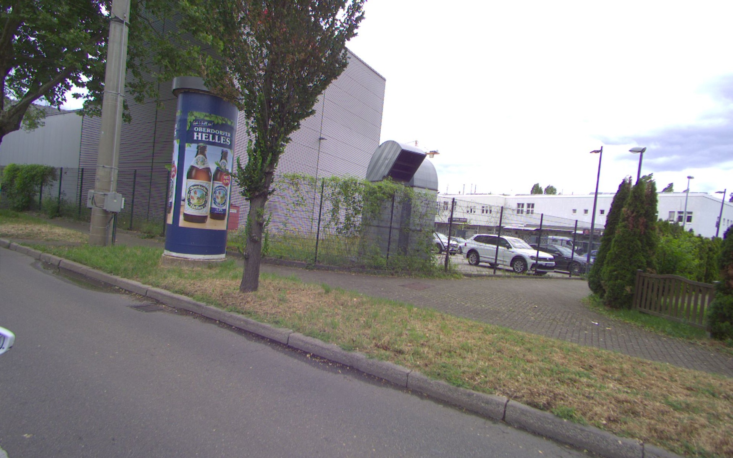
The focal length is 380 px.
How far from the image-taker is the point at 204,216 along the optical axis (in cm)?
862

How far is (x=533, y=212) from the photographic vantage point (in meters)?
72.4

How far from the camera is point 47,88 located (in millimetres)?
13840

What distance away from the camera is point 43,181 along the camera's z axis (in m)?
21.1

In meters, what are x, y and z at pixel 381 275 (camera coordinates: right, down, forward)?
(0.40, 1.07, 11.61)

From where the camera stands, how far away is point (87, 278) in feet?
25.9

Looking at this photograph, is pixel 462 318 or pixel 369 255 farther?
pixel 369 255

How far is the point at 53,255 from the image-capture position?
9205 millimetres

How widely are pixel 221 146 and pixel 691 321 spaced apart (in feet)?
37.1

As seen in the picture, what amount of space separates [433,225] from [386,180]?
2235 millimetres

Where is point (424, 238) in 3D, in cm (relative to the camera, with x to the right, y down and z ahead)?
(187, -2, 1254)

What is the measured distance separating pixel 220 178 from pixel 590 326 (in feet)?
28.3

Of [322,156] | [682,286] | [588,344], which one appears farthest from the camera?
[322,156]

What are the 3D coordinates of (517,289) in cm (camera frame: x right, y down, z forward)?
(481, 155, 1215)

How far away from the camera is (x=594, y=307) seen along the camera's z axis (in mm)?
10029

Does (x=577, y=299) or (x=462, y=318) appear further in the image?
(x=577, y=299)

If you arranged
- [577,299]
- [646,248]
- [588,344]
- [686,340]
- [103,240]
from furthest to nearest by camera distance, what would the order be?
1. [577,299]
2. [103,240]
3. [646,248]
4. [686,340]
5. [588,344]

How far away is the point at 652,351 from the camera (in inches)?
245

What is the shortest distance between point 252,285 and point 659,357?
6639mm

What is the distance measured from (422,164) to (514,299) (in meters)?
5.27

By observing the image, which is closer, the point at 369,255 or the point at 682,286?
the point at 682,286

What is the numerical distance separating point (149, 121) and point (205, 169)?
51.7ft

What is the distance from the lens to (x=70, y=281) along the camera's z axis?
25.7ft
